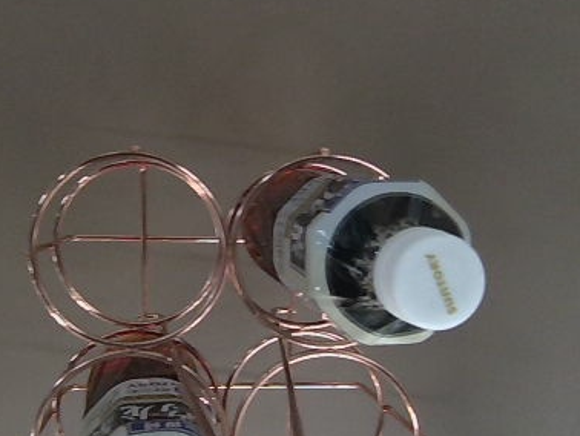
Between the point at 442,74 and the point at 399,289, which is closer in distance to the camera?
the point at 399,289

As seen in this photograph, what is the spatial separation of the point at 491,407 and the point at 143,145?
31.6 centimetres

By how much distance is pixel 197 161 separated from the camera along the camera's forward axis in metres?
0.491

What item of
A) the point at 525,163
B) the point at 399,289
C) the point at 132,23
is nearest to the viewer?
the point at 399,289

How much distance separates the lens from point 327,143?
0.500 meters

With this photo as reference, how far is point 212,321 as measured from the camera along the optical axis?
1.627 feet

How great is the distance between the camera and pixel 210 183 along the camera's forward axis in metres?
0.493

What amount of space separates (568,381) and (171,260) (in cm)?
30.3

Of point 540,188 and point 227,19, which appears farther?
point 540,188

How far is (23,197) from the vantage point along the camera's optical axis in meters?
0.479

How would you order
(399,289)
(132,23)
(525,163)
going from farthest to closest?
(525,163) > (132,23) > (399,289)

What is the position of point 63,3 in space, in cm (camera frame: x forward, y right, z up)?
(47.0, -15.1, 14.3)

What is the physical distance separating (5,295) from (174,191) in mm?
138

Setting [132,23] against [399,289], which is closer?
[399,289]

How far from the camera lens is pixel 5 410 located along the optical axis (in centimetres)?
48.9

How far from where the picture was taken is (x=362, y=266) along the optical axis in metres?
0.253

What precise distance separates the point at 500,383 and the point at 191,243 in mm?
249

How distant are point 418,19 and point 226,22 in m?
0.130

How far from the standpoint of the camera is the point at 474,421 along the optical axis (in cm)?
53.3

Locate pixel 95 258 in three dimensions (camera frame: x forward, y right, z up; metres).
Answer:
(0.488, -0.135, -0.028)

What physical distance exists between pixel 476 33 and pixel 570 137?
0.327 ft

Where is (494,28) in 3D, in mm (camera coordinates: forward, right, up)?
(504, 139, 129)

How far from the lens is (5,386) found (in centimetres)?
48.7
